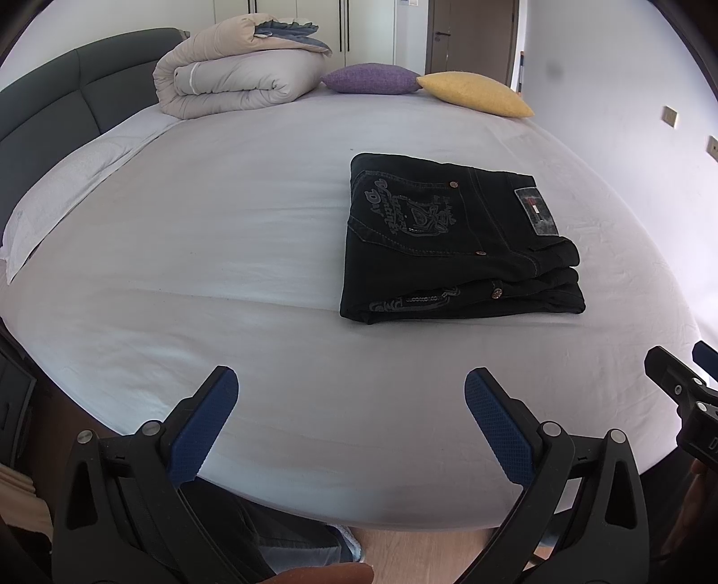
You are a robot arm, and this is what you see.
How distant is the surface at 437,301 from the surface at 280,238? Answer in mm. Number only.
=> 179
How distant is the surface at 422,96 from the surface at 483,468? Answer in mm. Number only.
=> 1102
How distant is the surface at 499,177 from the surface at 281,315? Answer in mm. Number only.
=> 321
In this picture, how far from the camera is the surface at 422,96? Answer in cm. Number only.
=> 82.2
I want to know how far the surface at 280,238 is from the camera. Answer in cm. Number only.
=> 29.0
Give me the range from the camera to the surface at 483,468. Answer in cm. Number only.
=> 14.2
